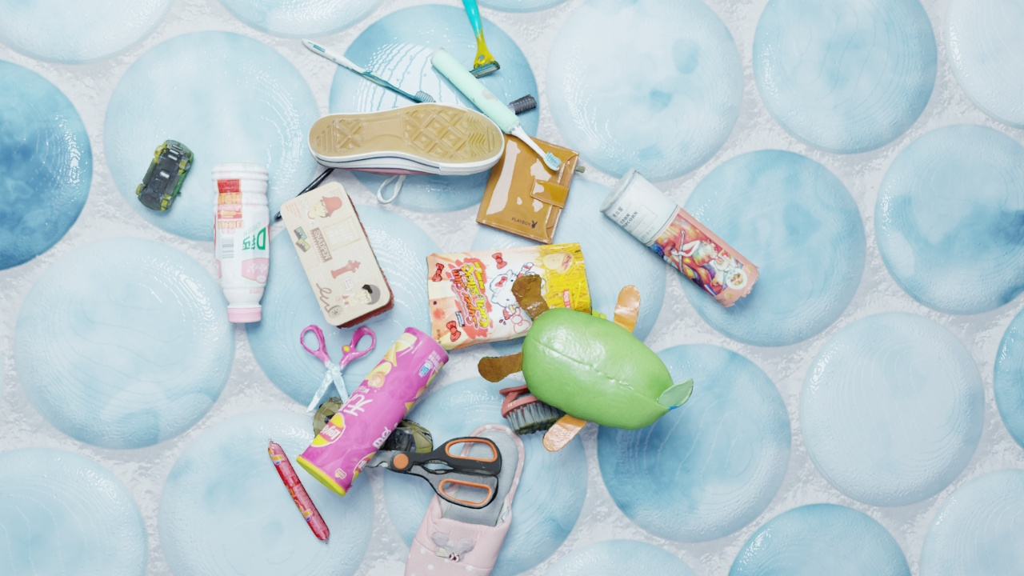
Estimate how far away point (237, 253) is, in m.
0.886
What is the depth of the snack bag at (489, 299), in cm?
94.9
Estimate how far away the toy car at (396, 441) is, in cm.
94.5
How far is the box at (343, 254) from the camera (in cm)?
93.0
